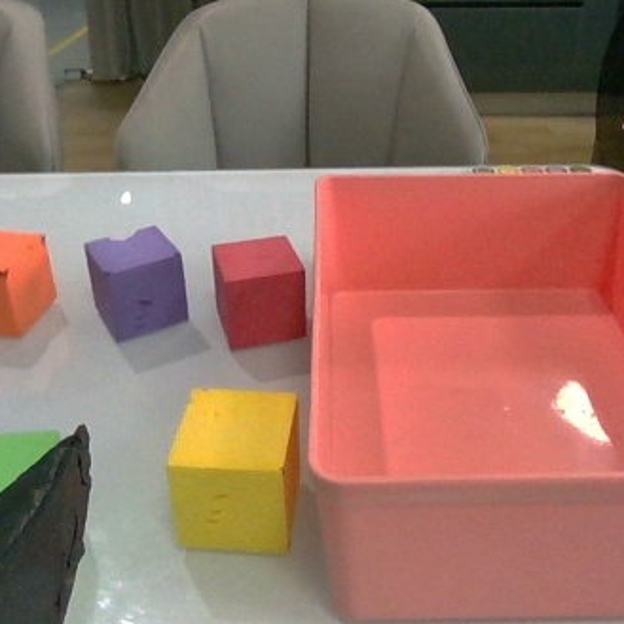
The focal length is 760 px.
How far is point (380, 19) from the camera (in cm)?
103.3
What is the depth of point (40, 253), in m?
0.606
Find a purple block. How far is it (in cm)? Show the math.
Position in the image: (137, 272)
Opposite edges: (128, 240), (151, 330)
Size in the image = √((151 - 128)² + (330 - 240)²) = 93 px
Actual size ≈ 7.2 cm
Depth = focal length · actual size / size in the image = 760 · 7.2 / 93 = 58.8 cm
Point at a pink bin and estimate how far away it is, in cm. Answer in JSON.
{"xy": [532, 357], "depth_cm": 55.3}
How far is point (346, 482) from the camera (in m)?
0.309
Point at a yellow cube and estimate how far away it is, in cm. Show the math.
Position in the image: (234, 458)
Opposite edges: (233, 391), (233, 549)
Size in the image = 549 - 391 = 158 px
Actual size ≈ 8.4 cm
Depth = focal length · actual size / size in the image = 760 · 8.4 / 158 = 40.4 cm
